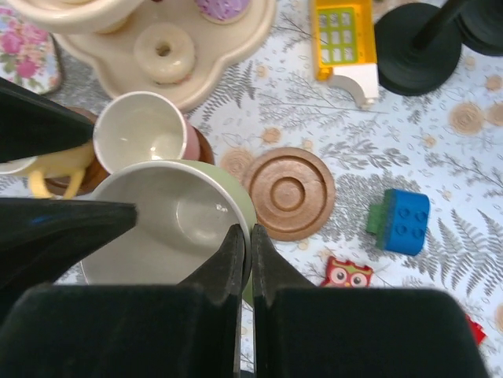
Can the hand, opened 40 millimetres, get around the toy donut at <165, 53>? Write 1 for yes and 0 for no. 0
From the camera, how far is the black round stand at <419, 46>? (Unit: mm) 347
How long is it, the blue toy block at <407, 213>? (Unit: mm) 58
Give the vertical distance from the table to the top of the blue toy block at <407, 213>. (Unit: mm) 80
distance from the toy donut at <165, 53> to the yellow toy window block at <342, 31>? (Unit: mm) 217
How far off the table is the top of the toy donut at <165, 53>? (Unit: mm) 34
